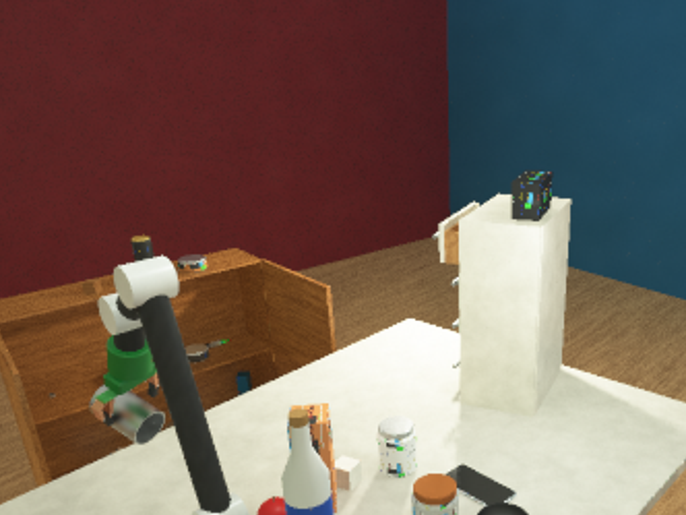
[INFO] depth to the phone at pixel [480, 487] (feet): 4.3
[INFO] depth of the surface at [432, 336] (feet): 6.7
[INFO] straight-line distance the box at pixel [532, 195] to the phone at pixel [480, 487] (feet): 2.0
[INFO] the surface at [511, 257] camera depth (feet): 4.8
